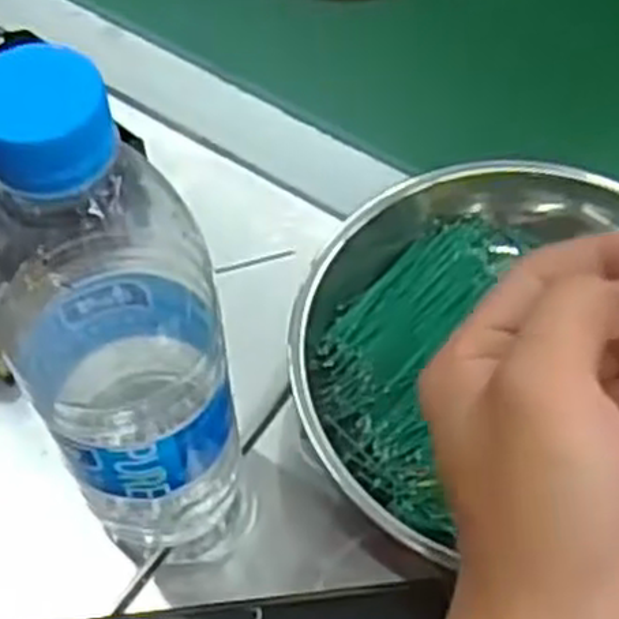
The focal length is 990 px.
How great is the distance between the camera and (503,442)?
9.79 inches

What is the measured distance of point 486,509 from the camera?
9.84 inches

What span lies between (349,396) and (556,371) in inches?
6.38

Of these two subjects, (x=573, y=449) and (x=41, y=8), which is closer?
(x=573, y=449)

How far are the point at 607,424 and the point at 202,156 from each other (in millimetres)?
295

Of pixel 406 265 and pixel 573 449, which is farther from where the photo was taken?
pixel 406 265

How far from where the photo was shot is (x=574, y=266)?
289 mm

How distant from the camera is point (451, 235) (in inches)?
17.54

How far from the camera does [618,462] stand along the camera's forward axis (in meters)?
0.243

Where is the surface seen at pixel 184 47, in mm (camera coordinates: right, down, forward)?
(-113, -238, 896)

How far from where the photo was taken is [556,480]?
0.240m

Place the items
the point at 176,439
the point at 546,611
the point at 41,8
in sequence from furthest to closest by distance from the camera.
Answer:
1. the point at 41,8
2. the point at 176,439
3. the point at 546,611

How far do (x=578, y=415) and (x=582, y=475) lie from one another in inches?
0.60

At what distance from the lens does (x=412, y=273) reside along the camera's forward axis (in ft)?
1.430

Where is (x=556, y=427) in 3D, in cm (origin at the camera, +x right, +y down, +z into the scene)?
(6.2, 2.9, 24.5)

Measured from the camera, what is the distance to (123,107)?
19.99 inches

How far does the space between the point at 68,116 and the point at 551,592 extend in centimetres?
15.6

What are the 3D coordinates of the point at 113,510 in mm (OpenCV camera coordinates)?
(-75, 77, 377)

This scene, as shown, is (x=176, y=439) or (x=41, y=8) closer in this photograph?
(x=176, y=439)

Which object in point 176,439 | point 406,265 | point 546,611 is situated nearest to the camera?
point 546,611

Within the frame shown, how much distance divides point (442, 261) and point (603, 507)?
21.4 cm

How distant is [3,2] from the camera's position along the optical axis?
554 mm

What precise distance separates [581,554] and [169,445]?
0.129 m
